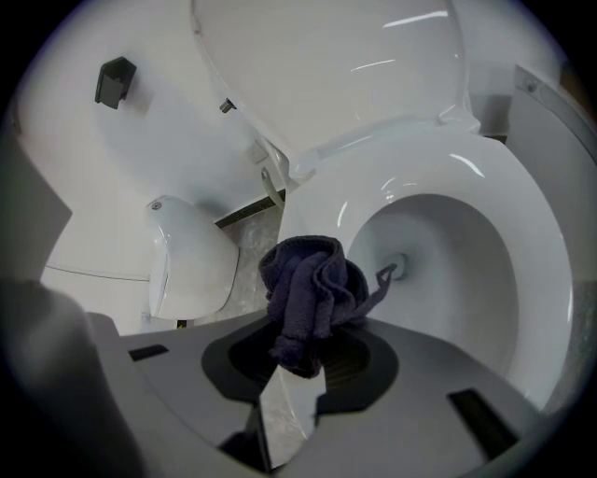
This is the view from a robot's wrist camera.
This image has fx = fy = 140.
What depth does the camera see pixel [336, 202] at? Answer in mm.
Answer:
about 168 millimeters
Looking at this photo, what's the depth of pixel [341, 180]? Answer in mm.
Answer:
about 167 millimeters
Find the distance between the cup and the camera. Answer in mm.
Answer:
No cup in view, so I can't say.
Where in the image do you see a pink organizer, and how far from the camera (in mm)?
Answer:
I don't see any pink organizer in this image.
